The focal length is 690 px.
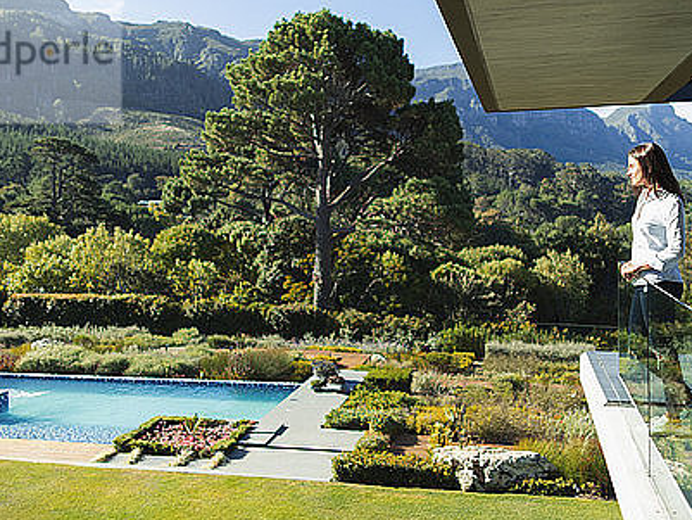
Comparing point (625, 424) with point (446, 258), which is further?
point (446, 258)

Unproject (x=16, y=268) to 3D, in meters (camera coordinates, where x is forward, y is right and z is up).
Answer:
(20.19, -9.43, -0.25)

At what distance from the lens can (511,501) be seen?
19.4 ft

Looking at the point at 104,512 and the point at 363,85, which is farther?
the point at 363,85

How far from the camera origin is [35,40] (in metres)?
61.5

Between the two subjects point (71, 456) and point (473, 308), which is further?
point (473, 308)

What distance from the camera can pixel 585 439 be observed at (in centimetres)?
701

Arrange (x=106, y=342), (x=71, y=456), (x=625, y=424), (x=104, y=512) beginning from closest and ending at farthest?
(x=625, y=424) → (x=104, y=512) → (x=71, y=456) → (x=106, y=342)

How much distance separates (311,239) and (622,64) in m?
12.0

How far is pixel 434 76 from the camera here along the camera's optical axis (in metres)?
77.7

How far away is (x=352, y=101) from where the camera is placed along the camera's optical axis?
50.5ft

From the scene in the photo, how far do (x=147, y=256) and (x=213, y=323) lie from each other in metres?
4.56

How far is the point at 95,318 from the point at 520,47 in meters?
13.0

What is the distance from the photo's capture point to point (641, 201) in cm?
355

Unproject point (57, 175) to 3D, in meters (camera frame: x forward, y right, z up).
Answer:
(30.62, -12.54, 3.69)

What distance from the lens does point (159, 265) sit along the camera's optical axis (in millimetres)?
18326

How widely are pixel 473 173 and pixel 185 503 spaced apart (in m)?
28.4

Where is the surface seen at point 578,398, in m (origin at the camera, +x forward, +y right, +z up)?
(8.66, 2.98, -1.77)

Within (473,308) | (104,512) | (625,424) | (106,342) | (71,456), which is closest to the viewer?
(625,424)

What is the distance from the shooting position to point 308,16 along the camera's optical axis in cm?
1464

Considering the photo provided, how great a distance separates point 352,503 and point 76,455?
10.8ft

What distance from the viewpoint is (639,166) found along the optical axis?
3495 millimetres

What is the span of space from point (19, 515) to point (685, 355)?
518 centimetres
